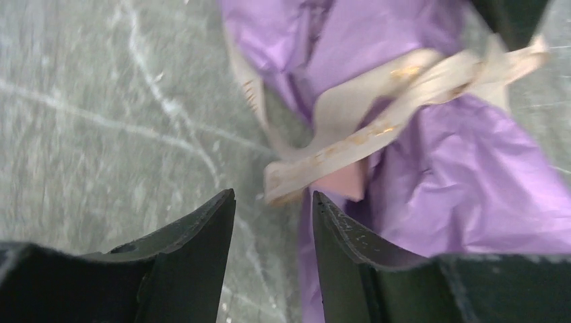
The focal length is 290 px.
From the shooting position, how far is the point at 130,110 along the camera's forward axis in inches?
9.96

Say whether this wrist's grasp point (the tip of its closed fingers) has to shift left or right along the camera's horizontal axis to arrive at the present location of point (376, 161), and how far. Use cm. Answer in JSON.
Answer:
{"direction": "right", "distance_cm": 5.4}

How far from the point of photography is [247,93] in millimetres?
226

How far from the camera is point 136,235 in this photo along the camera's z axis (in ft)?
0.766

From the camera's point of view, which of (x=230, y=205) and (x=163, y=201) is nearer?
(x=230, y=205)

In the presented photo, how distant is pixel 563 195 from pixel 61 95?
1.212 ft

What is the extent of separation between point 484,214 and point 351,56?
9.7cm

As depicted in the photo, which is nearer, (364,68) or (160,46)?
(364,68)

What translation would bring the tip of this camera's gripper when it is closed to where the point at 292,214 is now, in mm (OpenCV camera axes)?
(12, 21, 68)

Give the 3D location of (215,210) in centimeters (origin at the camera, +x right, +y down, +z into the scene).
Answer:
(-2.7, 1.8, 11.1)

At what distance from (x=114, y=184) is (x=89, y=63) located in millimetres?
120

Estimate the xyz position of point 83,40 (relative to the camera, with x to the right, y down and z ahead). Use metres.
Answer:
(-0.192, -0.117, 0.274)

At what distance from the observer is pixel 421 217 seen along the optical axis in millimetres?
132

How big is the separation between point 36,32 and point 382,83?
0.338 m

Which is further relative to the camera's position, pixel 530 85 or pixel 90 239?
pixel 90 239

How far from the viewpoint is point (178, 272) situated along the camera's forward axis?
73 millimetres

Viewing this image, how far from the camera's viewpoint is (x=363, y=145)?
0.453ft

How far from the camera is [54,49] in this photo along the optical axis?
27.7 centimetres

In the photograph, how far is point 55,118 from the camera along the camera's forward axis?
10.39 inches

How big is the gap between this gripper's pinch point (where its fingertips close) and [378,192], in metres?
0.053

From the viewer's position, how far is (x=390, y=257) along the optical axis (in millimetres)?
68

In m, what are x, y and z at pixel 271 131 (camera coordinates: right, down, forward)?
(-0.011, -0.025, 0.227)

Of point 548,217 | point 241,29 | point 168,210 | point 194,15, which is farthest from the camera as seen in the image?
point 194,15

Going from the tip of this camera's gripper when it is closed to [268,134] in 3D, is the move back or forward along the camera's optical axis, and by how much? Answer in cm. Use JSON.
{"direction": "forward", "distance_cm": 7.7}

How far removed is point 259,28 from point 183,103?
0.093m

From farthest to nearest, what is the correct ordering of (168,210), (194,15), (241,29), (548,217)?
1. (194,15)
2. (168,210)
3. (241,29)
4. (548,217)

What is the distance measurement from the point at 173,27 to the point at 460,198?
262 millimetres
